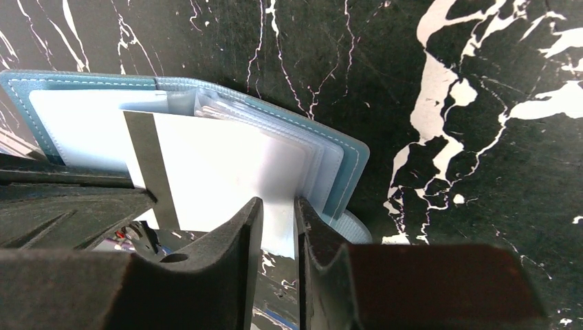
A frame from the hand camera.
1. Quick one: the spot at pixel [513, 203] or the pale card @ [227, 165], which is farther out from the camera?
Farther: the pale card @ [227, 165]
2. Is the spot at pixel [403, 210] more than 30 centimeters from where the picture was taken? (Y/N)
N
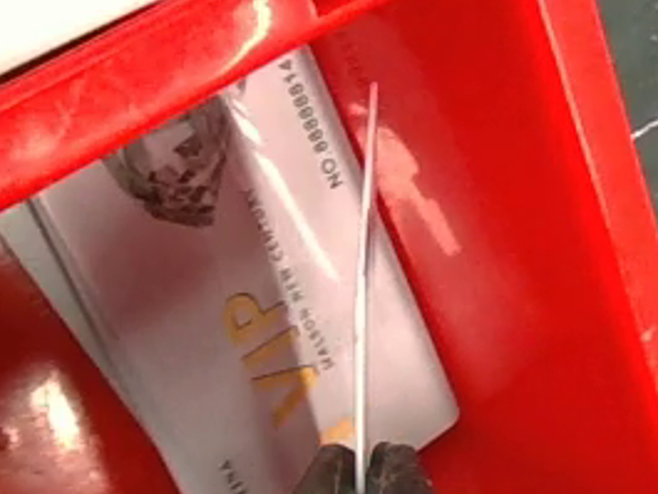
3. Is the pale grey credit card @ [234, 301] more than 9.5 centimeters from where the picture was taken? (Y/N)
Y
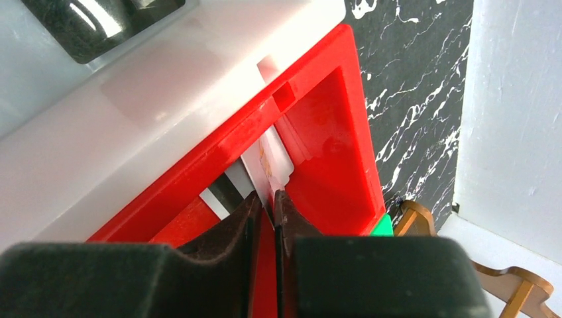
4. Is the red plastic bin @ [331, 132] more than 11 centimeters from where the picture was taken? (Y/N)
Y
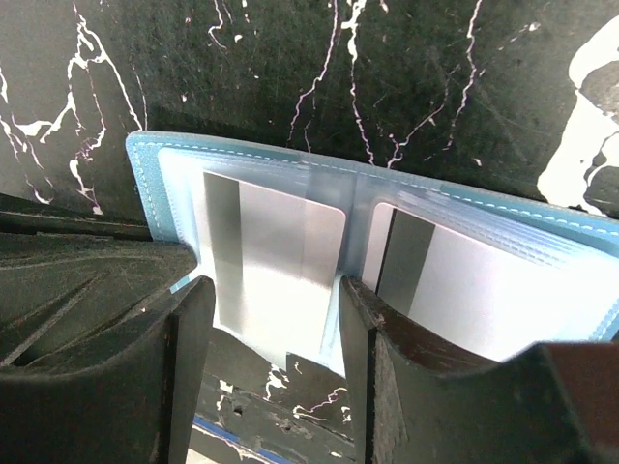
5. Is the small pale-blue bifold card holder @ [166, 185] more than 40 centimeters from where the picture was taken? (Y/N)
N
